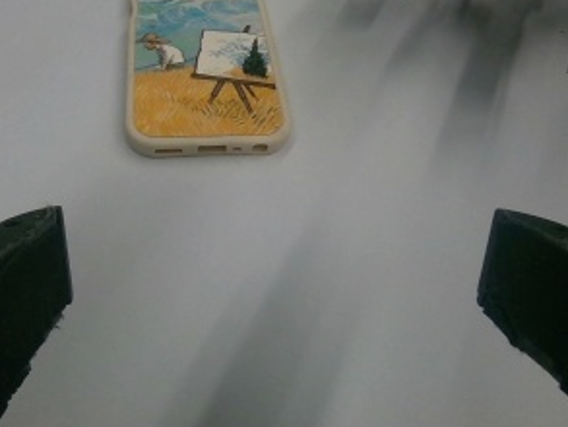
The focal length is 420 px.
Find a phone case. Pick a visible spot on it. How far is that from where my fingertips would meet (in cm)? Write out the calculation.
Where the fingertips would meet: at (272, 222), depth: about 11.4 cm
Phone case: at (206, 107), depth: about 20.6 cm
Ahead = object depth - fingertip depth = 20.6 - 11.4 = 9.2 cm
Right of the fingertips: about -2.4 cm
Down from the fingertips: about -5.0 cm
Total distance = sqrt(ahead^2 + right^2 + down^2) = sqrt(9.2^2 + (-2.4)^2 + (-5.0)^2) = 10.7 cm
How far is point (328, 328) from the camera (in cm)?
16.9
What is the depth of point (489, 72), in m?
0.262
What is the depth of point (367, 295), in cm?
17.8
